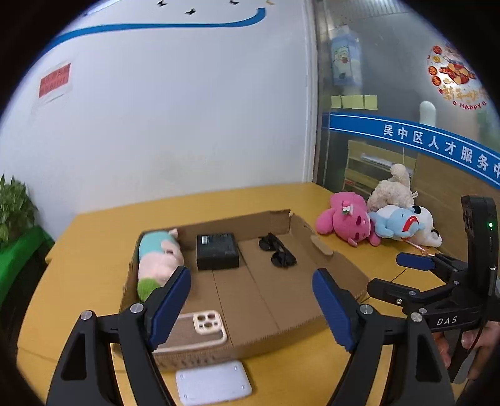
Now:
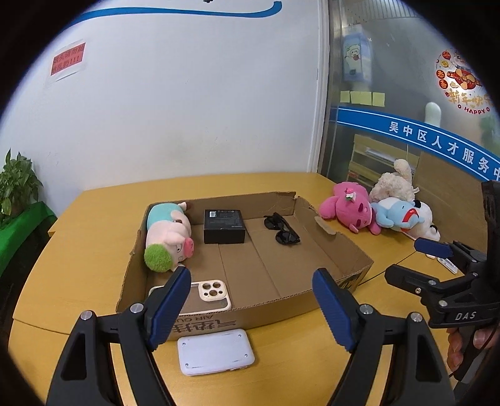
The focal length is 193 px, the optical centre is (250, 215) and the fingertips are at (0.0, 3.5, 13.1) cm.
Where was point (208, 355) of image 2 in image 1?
[206, 387]
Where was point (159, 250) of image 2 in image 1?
[151, 284]
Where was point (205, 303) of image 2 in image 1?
[201, 336]
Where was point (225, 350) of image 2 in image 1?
[222, 382]
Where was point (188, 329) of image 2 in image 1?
[184, 364]
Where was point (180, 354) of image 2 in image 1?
[178, 386]
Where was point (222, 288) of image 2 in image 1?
[218, 319]
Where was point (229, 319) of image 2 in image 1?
[224, 355]
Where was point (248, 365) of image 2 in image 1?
[246, 395]
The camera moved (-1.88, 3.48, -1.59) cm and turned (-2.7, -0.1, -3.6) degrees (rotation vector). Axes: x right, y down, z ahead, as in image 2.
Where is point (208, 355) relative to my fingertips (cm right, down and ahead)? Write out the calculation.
Same point in image 1: (206, 387)
Lens distortion: too large to triangulate
Depth ≈ 21.0 cm
Right of the camera ≈ -5.9 cm
Down from the camera ≈ 19.4 cm
Offset = (right, down, depth) - fingertips = (-5.9, 19.4, 21.0) - (0.0, 3.5, 13.1) = (-5.9, 15.9, 7.9) cm
Between the fingers? no
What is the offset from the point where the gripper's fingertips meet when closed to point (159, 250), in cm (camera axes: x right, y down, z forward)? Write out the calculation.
Same point in image 1: (151, 284)
Lens distortion: too large to triangulate
Depth ≈ 31.8 cm
Right of the camera ≈ -16.6 cm
Down from the camera ≈ 6.3 cm
Offset = (right, down, depth) - fingertips = (-16.6, 6.3, 31.8) - (0.0, 3.5, 13.1) = (-16.6, 2.8, 18.7) cm
Between the fingers? no
